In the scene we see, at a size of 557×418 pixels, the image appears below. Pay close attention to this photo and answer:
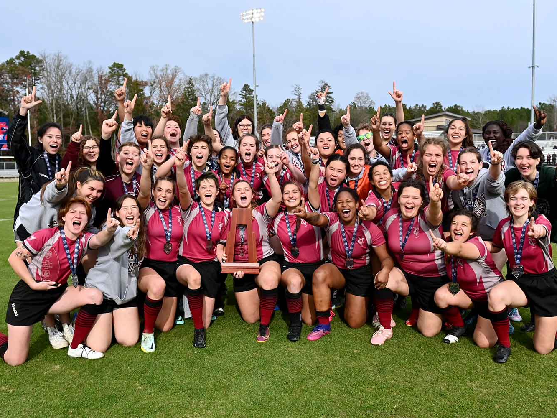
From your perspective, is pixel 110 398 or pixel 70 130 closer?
pixel 110 398

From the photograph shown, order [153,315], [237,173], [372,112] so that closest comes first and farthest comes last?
[153,315]
[237,173]
[372,112]

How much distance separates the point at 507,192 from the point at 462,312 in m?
1.42

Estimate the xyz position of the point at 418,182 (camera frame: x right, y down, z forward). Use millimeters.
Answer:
(1305, -248, 4007)

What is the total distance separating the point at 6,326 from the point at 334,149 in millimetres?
3912

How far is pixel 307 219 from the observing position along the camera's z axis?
3990 mm

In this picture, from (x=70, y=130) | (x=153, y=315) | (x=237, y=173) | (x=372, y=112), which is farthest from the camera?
(x=372, y=112)

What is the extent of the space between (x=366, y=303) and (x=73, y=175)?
305 cm

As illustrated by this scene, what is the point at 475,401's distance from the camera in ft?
9.36

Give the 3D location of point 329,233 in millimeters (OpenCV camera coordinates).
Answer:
(510, 244, 4306)

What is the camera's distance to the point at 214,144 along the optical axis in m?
5.54

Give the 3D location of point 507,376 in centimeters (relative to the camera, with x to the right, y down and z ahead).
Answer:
(171, 125, 318)

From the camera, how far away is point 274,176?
4.17 meters

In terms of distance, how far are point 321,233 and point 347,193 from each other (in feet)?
1.98

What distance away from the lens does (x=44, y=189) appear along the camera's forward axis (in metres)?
3.89

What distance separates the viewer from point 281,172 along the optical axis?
513 cm

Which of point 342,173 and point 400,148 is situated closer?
point 342,173

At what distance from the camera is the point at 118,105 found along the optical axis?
5357mm

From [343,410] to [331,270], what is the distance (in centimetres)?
158

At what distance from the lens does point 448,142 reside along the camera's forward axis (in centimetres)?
460

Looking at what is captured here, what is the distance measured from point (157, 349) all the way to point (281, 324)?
4.04ft

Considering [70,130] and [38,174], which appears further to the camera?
[70,130]

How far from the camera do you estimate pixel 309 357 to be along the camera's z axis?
358cm
